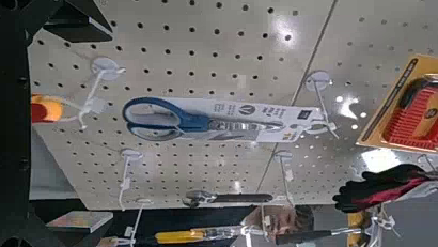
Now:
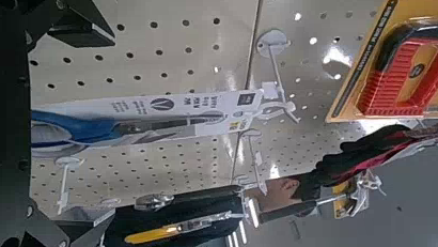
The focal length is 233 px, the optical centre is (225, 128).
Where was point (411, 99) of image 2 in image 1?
[426, 136]
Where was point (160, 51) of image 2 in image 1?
[235, 75]
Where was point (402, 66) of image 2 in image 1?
[419, 107]
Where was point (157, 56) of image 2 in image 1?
[232, 78]
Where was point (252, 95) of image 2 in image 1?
[309, 112]
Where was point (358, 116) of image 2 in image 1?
[383, 143]
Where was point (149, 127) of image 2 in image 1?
[231, 126]
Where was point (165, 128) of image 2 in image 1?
[239, 130]
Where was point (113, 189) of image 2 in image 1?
[152, 189]
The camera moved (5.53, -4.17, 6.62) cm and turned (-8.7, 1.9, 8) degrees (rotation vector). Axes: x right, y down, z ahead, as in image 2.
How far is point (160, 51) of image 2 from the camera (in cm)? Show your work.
Same point in image 1: (235, 75)
Lens distortion: small
With the camera's turn undone = (235, 75) rotated by (8.7, -1.9, -8) degrees = (217, 36)
Shift in x = 217 - 160 = 57 px
Pixels from centre = 217 - 225 = -8 px
Depth = (focal length * move right - pixels from centre * move ahead) / shift = (233 * 5.53 - (-8) * 6.62) / 57 = (1288.49 - (-52.96)) / 57 = 1341.45 / 57 = 23.5 cm
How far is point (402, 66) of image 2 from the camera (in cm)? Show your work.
Same point in image 1: (419, 107)
Lens distortion: small
With the camera's turn undone = (419, 107) rotated by (8.7, -1.9, -8) degrees = (405, 45)
Shift in y = 45 - 66 = -21 px
Pixels from centre = 45 - 128 = -83 px
Depth = (focal length * move down - pixels from centre * move ahead) / shift = (233 * (-4.17) - (-83) * 6.62) / (-21) = (-971.61 - (-549.46)) / (-21) = -422.15 / (-21) = 20.1 cm
